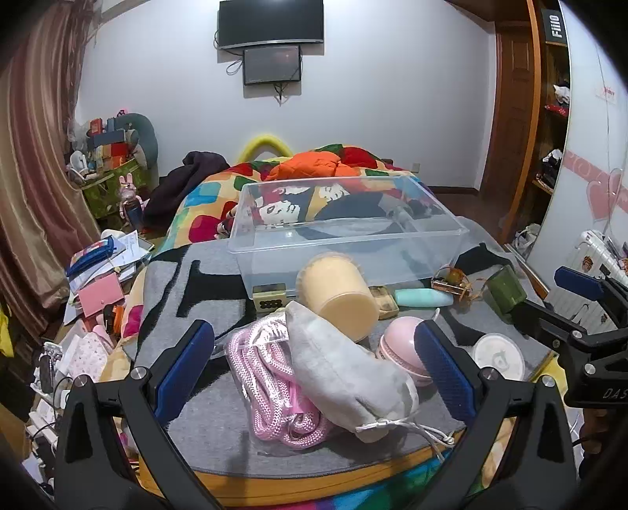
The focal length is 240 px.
[request] Depth-wise, which is further back, pixel <477, 369> or pixel <143, 151>?
[reply] pixel <143, 151>
[request] grey pouch visible?
[reply] Yep.
